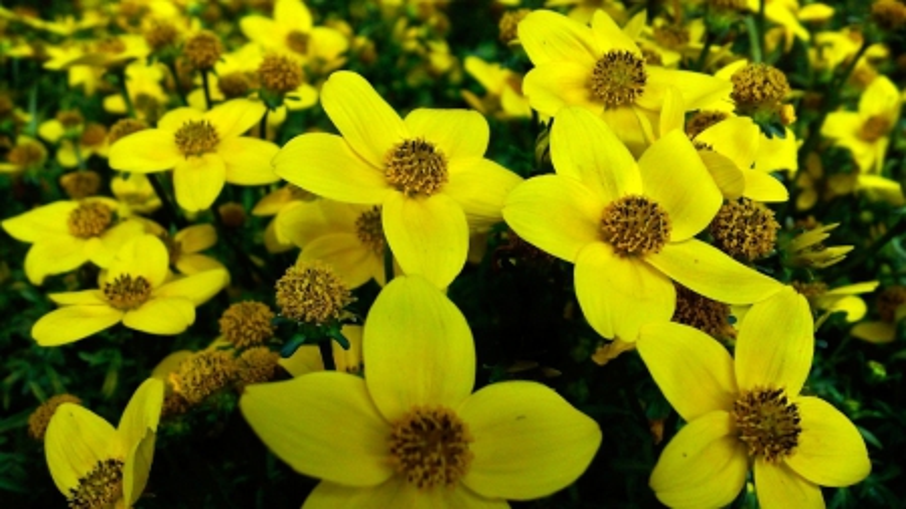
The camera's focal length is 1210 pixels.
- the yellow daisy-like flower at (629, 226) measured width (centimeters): 3.1
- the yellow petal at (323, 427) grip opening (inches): 0.5
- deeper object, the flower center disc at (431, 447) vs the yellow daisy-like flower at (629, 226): yellow daisy-like flower
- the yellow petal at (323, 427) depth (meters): 0.122
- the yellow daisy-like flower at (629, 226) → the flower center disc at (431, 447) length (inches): 1.5
